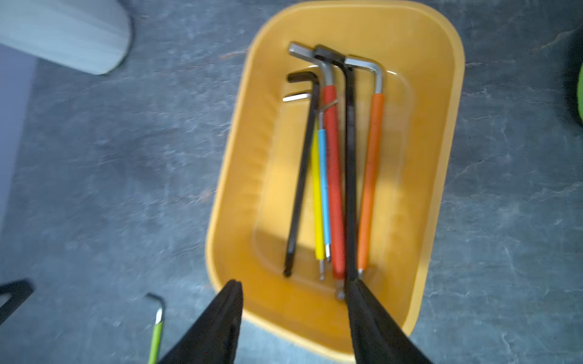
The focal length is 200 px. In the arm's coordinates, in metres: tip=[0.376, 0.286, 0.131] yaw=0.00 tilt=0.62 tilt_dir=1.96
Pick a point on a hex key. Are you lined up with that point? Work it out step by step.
Hex key: pixel (304, 76)
Where the gripper would land if lowered straight down: (321, 246)
Gap right in the image ≈ -0.015 m
Gap up in the image ≈ 0.160 m
Image right, in the arm's axes = (cos(yaw), sin(yaw)) = (cos(0.00), sin(0.00)) = (1.000, 0.000)
Image up, in the arm's axes = (-sin(yaw), cos(yaw)) = (0.000, 1.000)
Move = gap right × image right + gap up × image up = -0.015 × (1.000, 0.000) + 0.160 × (0.000, 1.000) = (-0.015, 0.160) m
Target = tip + move = (0.376, 0.286) + (-0.015, 0.160) = (0.361, 0.446) m
Distance to move = √((-0.015)² + 0.160²) = 0.161 m
Lined up (within 0.02 m)? 0.161 ≥ 0.02, so no
